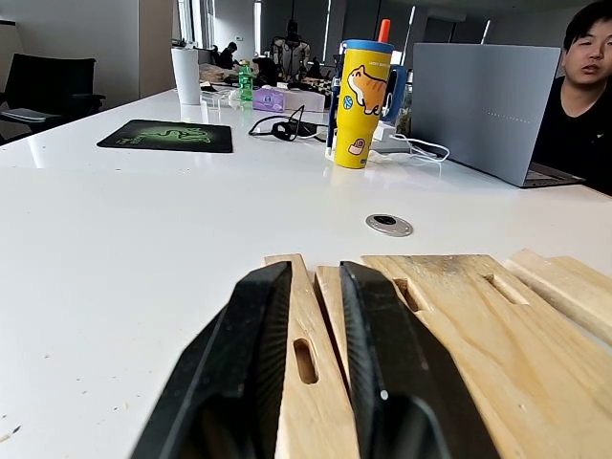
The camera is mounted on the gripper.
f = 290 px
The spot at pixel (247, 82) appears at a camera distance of 126.1 centimetres.
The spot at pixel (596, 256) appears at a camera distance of 35.5 centimetres.
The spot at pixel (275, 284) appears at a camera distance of 8.0 centimetres.
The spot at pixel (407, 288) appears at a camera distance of 22.7 centimetres.
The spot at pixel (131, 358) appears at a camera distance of 17.2 centimetres.
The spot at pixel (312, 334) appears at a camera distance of 17.6 centimetres.
